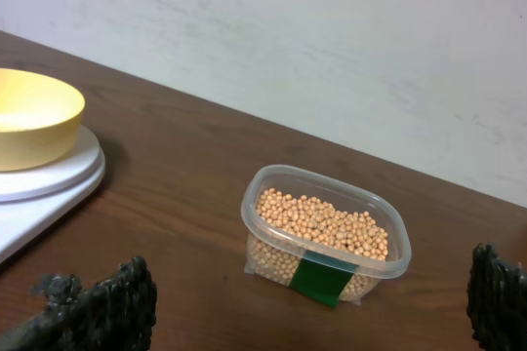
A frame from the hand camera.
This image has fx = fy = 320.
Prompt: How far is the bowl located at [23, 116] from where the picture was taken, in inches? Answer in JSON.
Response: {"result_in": 12.2}

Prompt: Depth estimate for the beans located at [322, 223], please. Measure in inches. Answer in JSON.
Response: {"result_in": 11.9}

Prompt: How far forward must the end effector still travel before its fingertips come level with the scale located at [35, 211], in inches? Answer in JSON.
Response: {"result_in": 5.8}

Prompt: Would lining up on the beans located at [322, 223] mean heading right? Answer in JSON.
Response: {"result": true}

